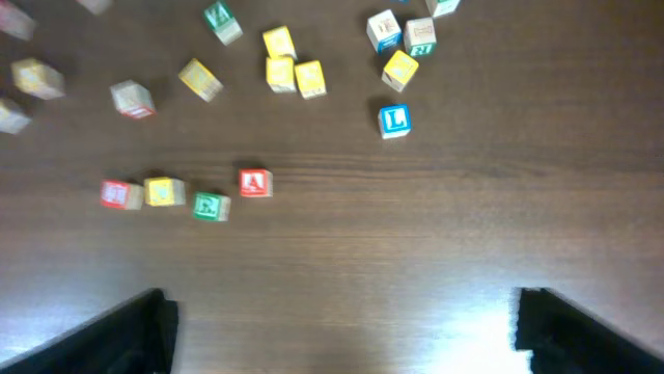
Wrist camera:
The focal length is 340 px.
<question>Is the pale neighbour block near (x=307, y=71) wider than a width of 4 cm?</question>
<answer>no</answer>
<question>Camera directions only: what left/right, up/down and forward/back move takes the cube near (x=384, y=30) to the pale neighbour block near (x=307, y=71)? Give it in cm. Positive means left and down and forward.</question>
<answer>9.1, 4.8, 0.1</answer>
